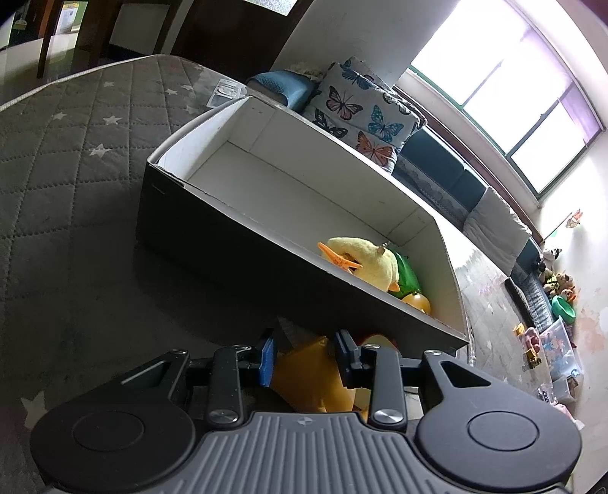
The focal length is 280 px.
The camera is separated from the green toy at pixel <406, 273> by 28 centimeters.
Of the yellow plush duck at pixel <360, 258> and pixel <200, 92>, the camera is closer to the yellow plush duck at pixel <360, 258>.
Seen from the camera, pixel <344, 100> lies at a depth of 135 centimeters.
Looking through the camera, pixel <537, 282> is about 178 centimeters away.
